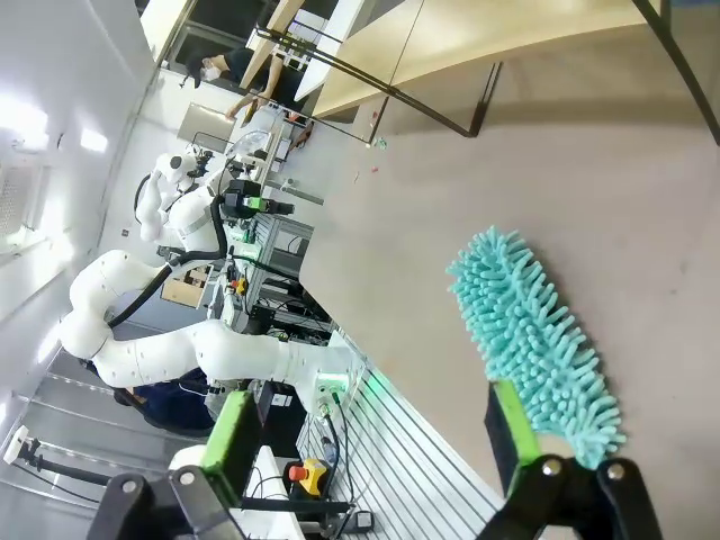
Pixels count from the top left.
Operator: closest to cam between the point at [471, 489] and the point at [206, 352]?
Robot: the point at [471, 489]
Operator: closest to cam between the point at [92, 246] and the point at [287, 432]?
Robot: the point at [287, 432]
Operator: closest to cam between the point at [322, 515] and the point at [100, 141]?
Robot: the point at [322, 515]
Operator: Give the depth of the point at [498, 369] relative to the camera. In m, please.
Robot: 0.42 meters
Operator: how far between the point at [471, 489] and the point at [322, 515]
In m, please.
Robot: 0.48 meters
